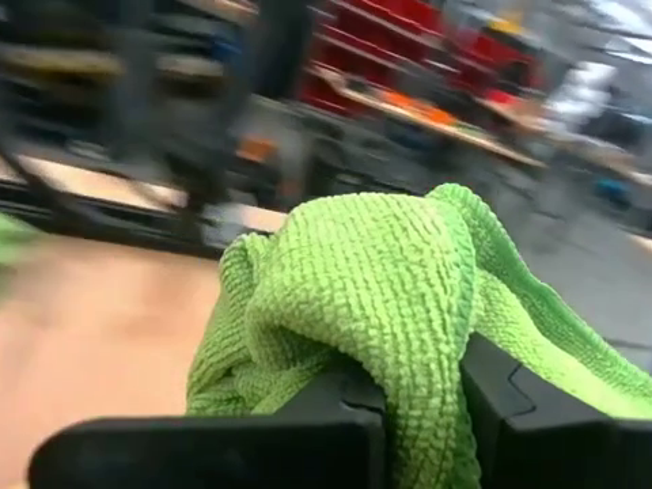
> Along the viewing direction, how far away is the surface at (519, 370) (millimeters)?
approx. 69 millimeters
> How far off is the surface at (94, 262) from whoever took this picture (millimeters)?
approx. 540 millimeters
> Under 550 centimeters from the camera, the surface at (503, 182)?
yep
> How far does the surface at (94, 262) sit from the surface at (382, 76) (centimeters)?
approx. 371.7 centimeters
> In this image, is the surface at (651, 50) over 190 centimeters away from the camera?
yep
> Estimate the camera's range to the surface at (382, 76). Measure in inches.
approx. 151.6 inches
